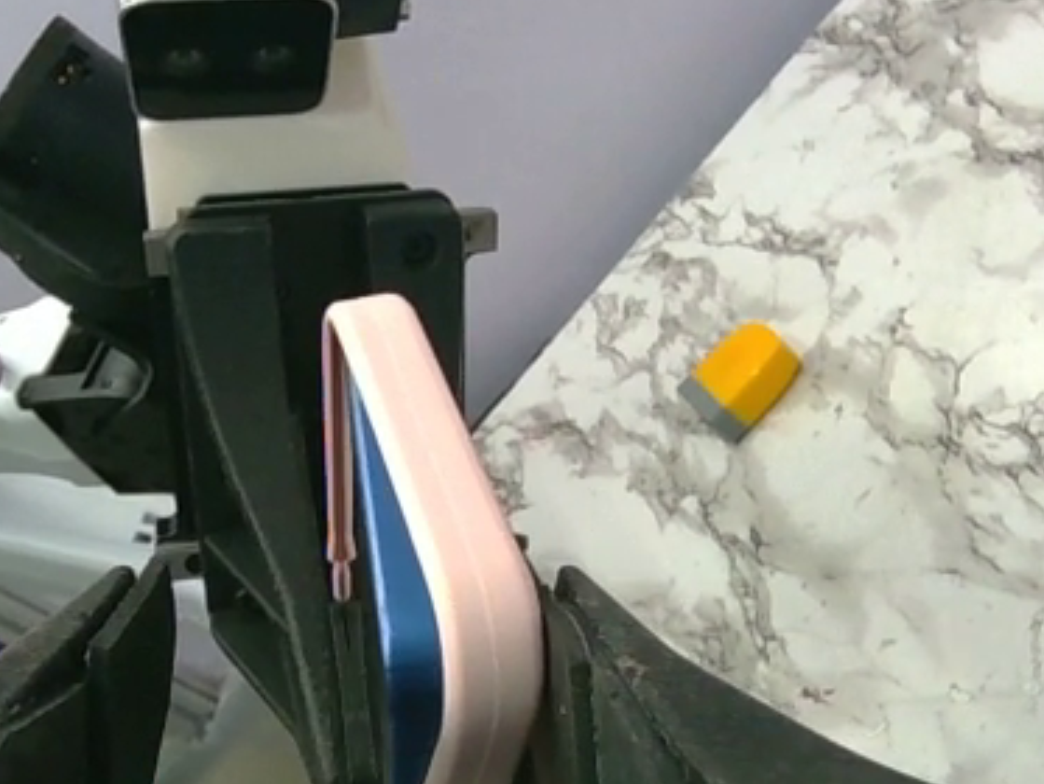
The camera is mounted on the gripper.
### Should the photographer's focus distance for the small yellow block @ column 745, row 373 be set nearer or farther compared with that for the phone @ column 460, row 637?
farther

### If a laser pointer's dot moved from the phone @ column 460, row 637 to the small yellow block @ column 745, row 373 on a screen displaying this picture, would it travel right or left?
right

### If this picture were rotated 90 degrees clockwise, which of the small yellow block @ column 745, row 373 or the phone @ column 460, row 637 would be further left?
the phone

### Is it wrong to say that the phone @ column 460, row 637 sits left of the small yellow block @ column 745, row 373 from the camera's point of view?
no

